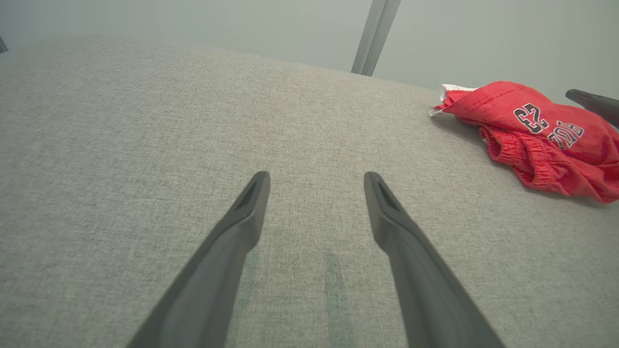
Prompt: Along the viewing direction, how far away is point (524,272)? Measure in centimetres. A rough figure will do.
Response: 16 cm from the camera.

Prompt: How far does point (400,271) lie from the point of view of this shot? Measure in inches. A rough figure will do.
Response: It's about 3 in away.

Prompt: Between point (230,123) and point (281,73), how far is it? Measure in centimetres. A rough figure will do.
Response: Around 13 cm.

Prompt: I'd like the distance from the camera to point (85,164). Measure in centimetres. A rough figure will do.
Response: Roughly 15 cm.

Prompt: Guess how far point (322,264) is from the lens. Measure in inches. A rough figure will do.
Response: It's roughly 5 in from the lens.

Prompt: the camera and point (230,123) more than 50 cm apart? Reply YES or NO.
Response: NO

